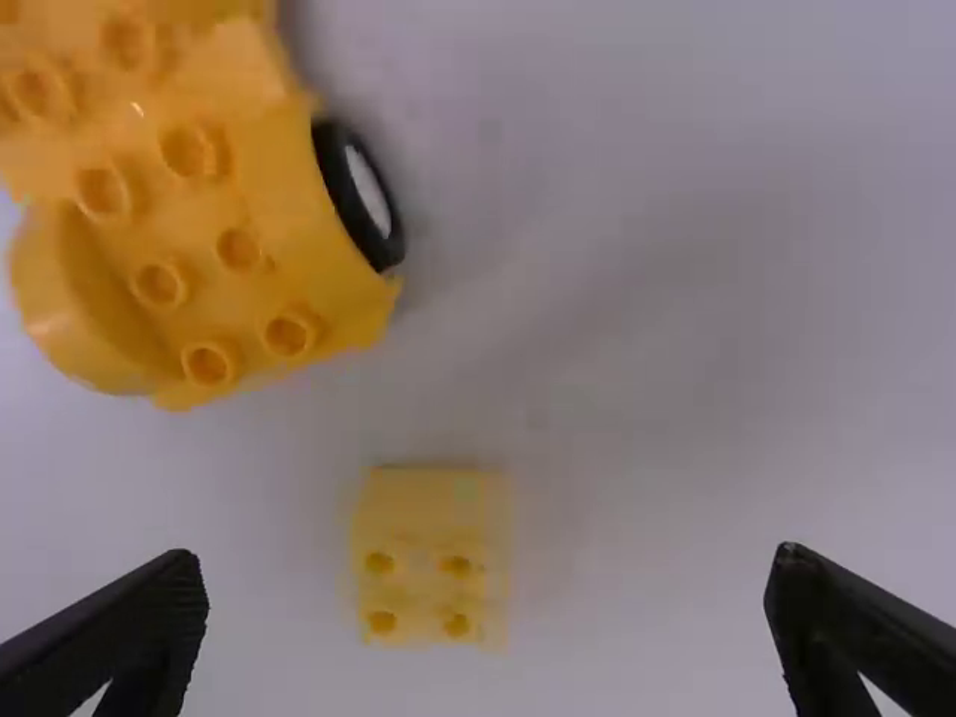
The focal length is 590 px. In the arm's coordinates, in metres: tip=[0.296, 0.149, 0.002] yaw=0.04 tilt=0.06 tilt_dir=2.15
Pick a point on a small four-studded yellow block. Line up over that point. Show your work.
Small four-studded yellow block: at (433, 560)
Going straight down, the gripper lands at: (489, 458)
Gap right in the image: about -0.010 m
Gap up in the image: about -0.012 m
Image right, in the arm's axes = (cos(yaw), sin(yaw)) = (cos(0.04), sin(0.04)) = (0.999, 0.040)
Image up, in the arm's axes = (-sin(yaw), cos(yaw)) = (-0.040, 0.999)
Move = gap right * image right + gap up * image up = -0.010 * (0.999, 0.040) + (-0.012) * (-0.040, 0.999) = (-0.010, -0.012) m
Goal = tip + move = (0.296, 0.149) + (-0.010, -0.012) = (0.286, 0.137) m
Distance to move = sqrt((-0.010)^2 + (-0.012)^2) = 0.016 m
Lined up before the move (within 0.02 m)? 0.016 < 0.02, so yes
